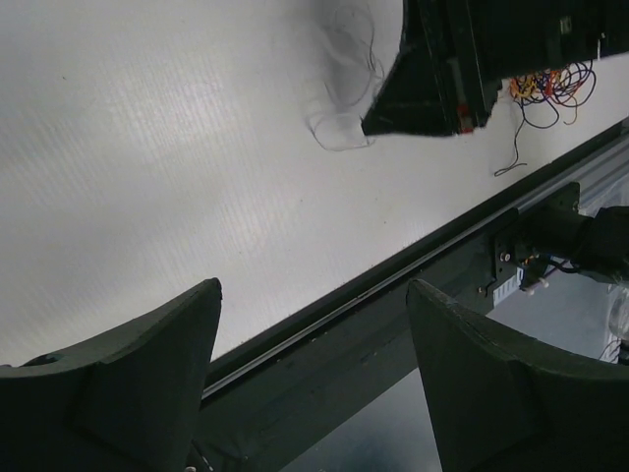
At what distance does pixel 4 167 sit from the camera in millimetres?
224

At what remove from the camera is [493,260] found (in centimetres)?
50.6

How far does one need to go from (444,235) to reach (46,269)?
0.386 m

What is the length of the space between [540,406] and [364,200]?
0.320m

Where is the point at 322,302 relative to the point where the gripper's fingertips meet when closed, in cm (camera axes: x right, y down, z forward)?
(0.7, 4.2, 23.3)

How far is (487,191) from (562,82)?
0.139 metres

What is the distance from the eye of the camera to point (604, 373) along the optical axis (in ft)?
0.195

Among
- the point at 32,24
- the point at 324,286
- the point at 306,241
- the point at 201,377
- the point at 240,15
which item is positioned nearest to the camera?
the point at 201,377

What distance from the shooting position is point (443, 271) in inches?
18.27

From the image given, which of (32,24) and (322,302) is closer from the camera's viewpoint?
(32,24)

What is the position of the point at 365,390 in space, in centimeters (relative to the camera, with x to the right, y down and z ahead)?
(5.6, 17.2, 44.5)

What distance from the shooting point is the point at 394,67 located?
0.256 metres

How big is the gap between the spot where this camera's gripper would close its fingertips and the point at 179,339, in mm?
59

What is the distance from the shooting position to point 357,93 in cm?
33.5

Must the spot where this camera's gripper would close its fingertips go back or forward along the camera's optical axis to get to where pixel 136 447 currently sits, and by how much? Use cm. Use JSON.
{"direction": "back", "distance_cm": 6.9}

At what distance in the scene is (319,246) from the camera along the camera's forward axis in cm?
36.0

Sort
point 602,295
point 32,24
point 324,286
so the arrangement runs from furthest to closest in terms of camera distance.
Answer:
point 602,295 > point 324,286 > point 32,24

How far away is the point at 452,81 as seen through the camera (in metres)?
0.227

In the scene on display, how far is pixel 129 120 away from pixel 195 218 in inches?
3.17

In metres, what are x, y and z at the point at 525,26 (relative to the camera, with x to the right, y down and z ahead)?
(0.107, -0.111, 0.195)

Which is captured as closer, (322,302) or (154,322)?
(154,322)

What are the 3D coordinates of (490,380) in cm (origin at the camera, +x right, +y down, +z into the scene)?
(3.5, 2.8, 7.7)

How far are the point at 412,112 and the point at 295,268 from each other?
16.7 centimetres

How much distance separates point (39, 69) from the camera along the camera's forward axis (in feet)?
0.721

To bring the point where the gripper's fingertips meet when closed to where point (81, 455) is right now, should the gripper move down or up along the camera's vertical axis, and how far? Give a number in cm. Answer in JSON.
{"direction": "down", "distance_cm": 2.0}

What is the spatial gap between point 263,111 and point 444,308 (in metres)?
0.235

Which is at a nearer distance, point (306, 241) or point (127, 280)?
point (127, 280)
